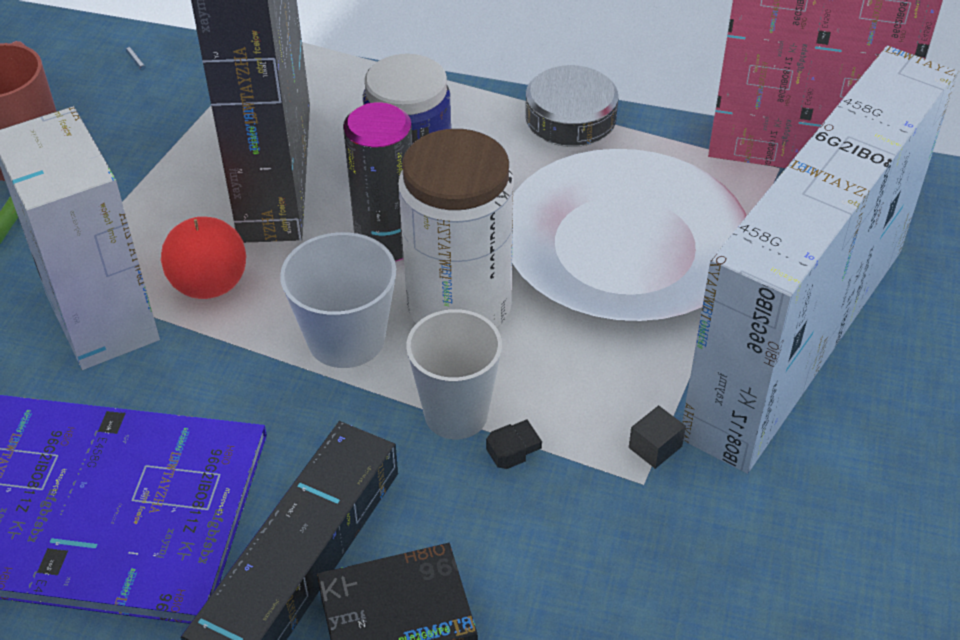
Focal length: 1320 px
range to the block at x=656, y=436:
95.2 centimetres
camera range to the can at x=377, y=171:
103.0 centimetres
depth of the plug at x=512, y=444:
95.7 centimetres
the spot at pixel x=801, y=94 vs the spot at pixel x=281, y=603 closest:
The spot at pixel x=281, y=603
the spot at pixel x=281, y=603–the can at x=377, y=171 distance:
35.3 centimetres
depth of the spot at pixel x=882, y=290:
108.5 centimetres
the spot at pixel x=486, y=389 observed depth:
94.6 centimetres
